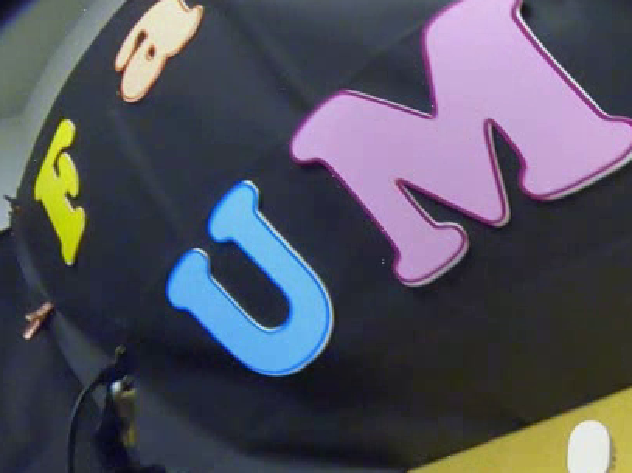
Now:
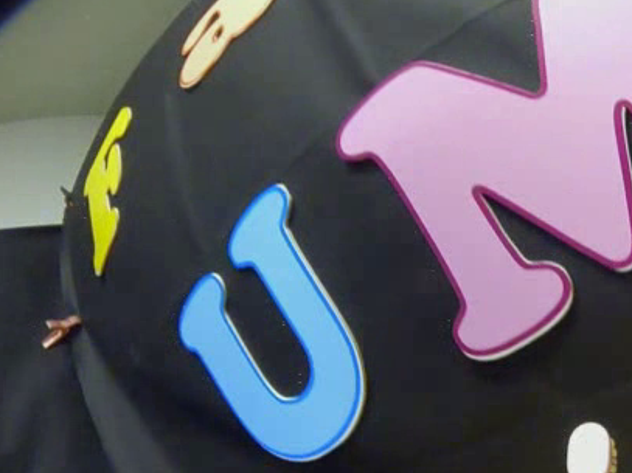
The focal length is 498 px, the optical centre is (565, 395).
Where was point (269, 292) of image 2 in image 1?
[248, 256]
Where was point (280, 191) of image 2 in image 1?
[248, 186]
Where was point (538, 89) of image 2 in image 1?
[431, 111]
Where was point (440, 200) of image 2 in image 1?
[373, 189]
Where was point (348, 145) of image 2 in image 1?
[299, 152]
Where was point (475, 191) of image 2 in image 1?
[397, 182]
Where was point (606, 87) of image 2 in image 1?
[477, 110]
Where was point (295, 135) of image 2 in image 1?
[252, 142]
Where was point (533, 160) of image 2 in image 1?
[432, 159]
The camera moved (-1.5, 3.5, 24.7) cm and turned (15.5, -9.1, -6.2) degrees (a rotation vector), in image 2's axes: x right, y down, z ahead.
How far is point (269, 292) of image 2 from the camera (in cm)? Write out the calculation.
Same point in image 1: (248, 256)
Lens distortion: too large to triangulate
Depth by eye ≈ 49.0 cm
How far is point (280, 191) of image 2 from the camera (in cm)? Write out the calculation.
Same point in image 1: (248, 186)
Lens distortion: too large to triangulate
Depth by eye ≈ 43.1 cm
